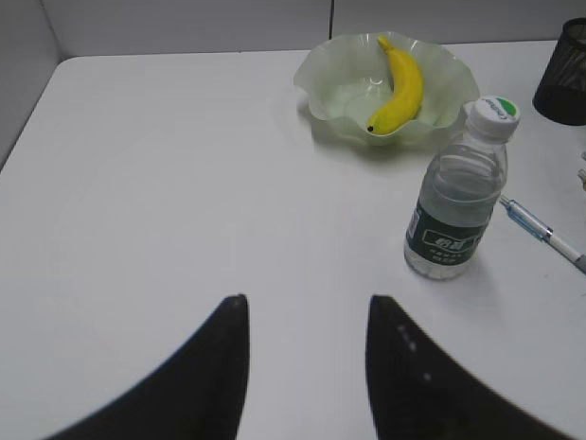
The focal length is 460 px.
Could you work out the distance between the spot at column 229, row 262 and the white desk at column 184, row 184? [cm] Return JSON.
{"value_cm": 12.1}
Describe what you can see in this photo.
A clear plastic bottle with a dark label and a white cap stands on a white tabletop, with a pale bowl holding a yellow banana behind it. To the right are a thin blue and white pen-like object and part of a dark container. Two dark gripper fingers reach in from the bottom edge, and much of the left side of the table is empty.
Which one is more distant from the lens: the spot at column 361, row 202 or the spot at column 243, row 315? Return JSON.
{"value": "spot at column 361, row 202"}
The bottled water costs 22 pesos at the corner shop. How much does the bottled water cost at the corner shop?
22 pesos
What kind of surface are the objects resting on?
A plain white tabletop
Does the spot at column 352, row 139 lie farther from the camera than the spot at column 107, row 400? Return JSON.
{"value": true}
Which of the two, the spot at column 229, row 262 or the white desk at column 184, row 184, is further from the camera? Return JSON.
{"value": "white desk at column 184, row 184"}
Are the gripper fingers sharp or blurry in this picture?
Blurry
